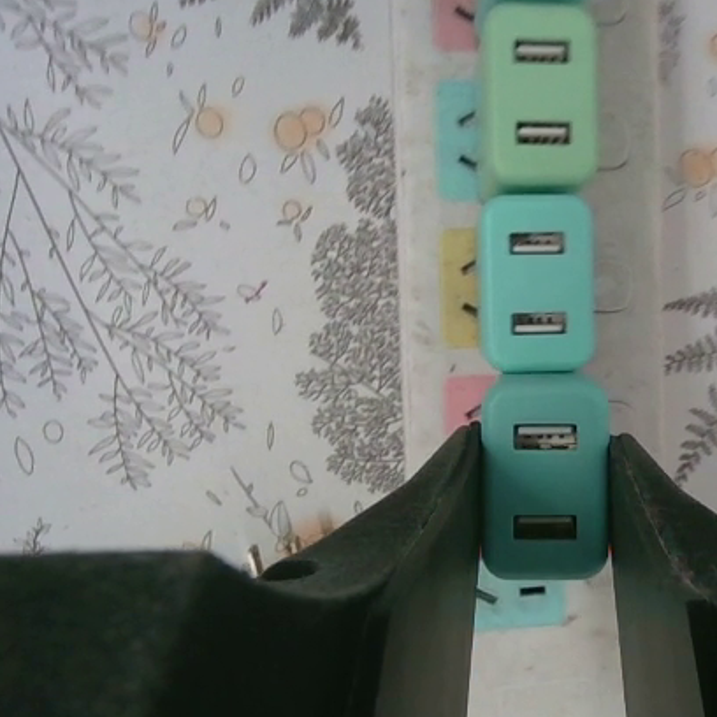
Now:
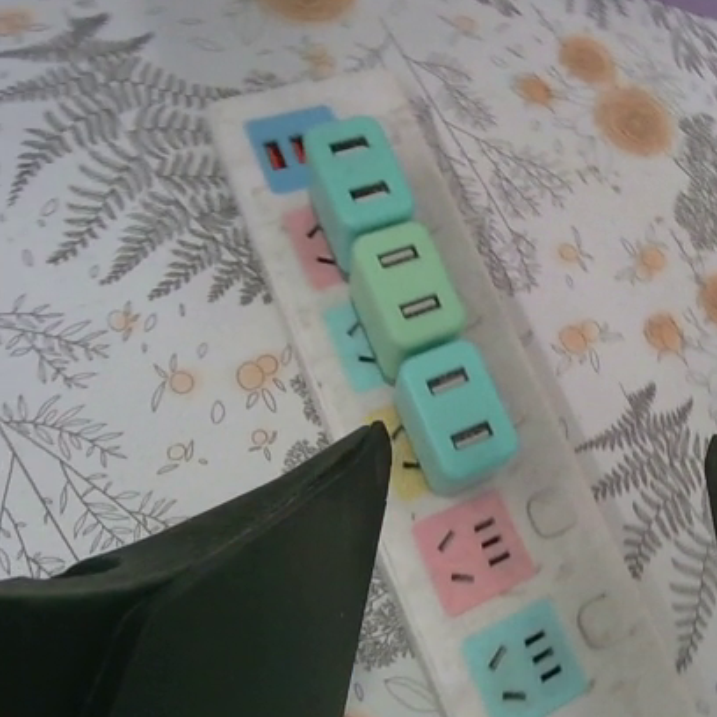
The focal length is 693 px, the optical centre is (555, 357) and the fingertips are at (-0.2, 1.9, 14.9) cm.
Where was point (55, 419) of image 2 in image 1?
[64, 138]
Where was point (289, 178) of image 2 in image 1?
out of view
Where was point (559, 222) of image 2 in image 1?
out of view
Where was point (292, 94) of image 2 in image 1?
out of view
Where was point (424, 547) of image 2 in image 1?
[451, 405]
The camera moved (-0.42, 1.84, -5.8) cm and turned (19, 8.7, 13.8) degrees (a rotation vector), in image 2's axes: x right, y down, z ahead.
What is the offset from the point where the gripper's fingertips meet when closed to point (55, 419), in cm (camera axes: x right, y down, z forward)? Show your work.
Same point in image 1: (64, 138)
Lens distortion: small
Without the rotation = (64, 138) rotated by (-19, -8.7, -13.8) degrees = (-116, 509)
Parallax in x = -116 − 55 = -171 px
Pixels from centre = -116 − 555 = -671 px
Depth = (focal length × move right − pixels from centre × move ahead) ÷ parallax = (693 × (-0.42) − (-671) × (-5.8)) ÷ (-171) = (-291.06 − 3891.8) ÷ (-171) = -4182.86 ÷ (-171) = 24.5 cm
Right of the camera ≈ -17.9 cm
Down from the camera ≈ 2.2 cm
Offset = (right, down, depth) − fingertips = (-17.9, 2.2, 24.5) − (-0.2, 1.9, 14.9) = (-17.7, 0.3, 9.6) cm
If I closed now, would that point be between the fingertips? no
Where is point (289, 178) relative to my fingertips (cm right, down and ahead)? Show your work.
Same point in image 1: out of view, so can't triangulate
Estimated depth ≈ 26.4 cm
Right of the camera = (x − centre x) × depth ÷ focal length = (289 − 555) × 26.4 ÷ 693 = -10.1 cm
Down from the camera = (y − centre y) × depth ÷ focal length = (178 − 357) × 26.4 ÷ 693 = -6.8 cm
Offset = (right, down, depth) − fingertips = (-10.1, -6.8, 26.4) − (-0.2, 1.9, 14.9) = (-9.9, -8.7, 11.5) cm
If I closed now, would that point be between the fingertips? no
